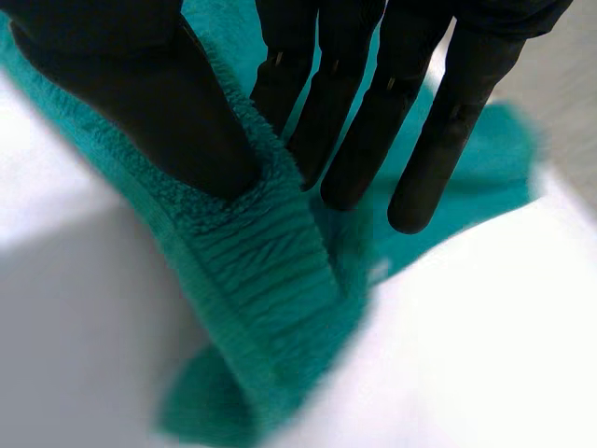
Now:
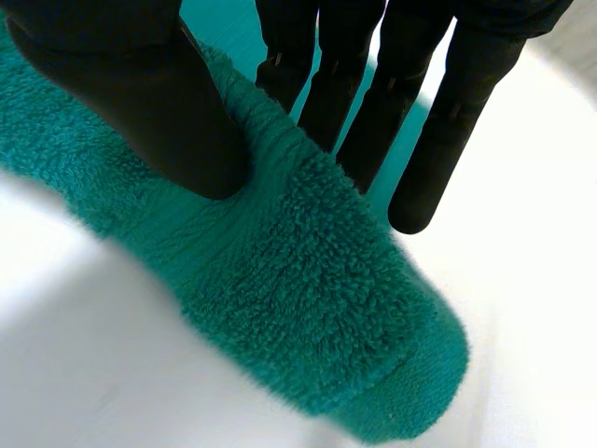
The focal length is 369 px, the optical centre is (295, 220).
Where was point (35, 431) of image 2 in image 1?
out of view
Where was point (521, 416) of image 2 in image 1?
out of view
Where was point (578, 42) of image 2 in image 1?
out of view
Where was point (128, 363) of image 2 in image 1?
out of view
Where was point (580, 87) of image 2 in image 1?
out of view
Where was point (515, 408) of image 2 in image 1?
out of view
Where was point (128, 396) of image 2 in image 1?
out of view
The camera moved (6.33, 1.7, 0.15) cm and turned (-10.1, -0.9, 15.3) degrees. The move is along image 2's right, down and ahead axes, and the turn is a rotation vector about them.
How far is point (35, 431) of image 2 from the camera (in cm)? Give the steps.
Match in image 1: out of view, so can't triangulate
Estimated depth ≈ 10.4 cm
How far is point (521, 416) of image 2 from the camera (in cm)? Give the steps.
Match in image 1: out of view, so can't triangulate
Estimated depth ≈ 17.6 cm
